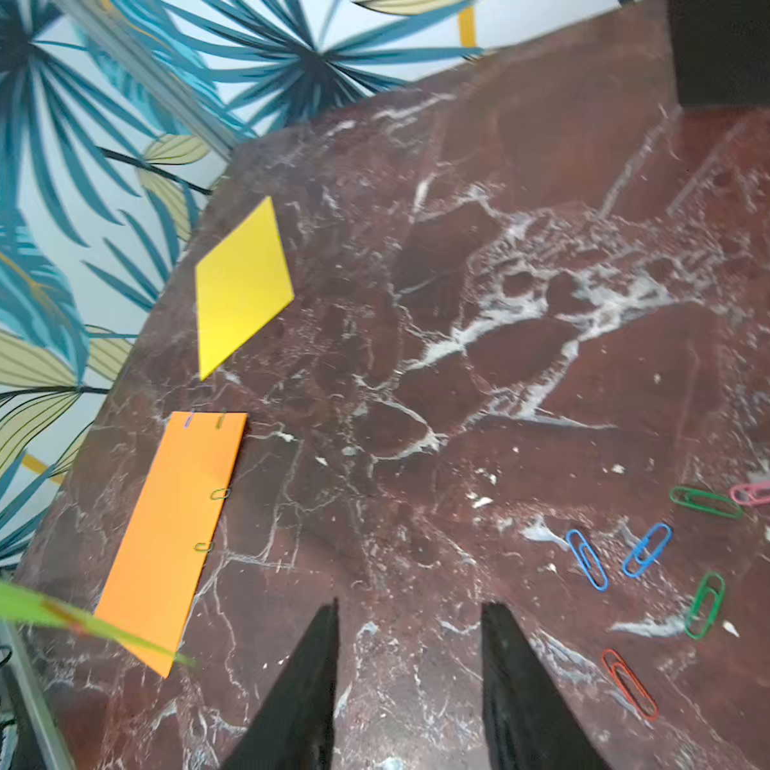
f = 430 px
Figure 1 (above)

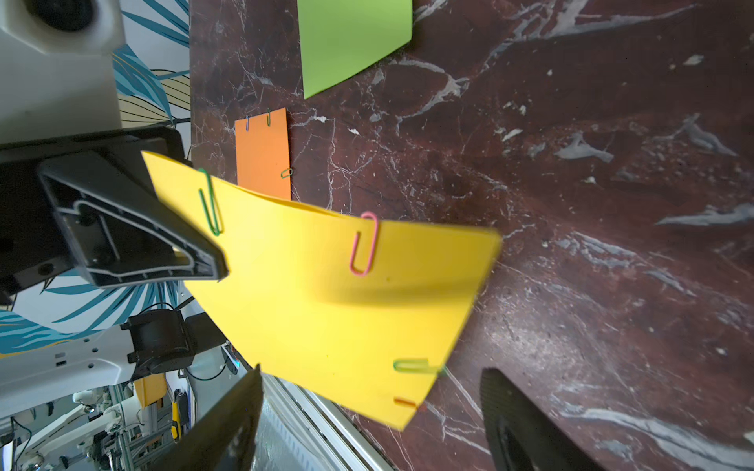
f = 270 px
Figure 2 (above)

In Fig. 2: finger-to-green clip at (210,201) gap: 9 cm.
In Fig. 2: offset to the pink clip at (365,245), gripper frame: 0 cm left, 4 cm up, 2 cm forward.
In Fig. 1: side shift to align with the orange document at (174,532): 23 cm left.
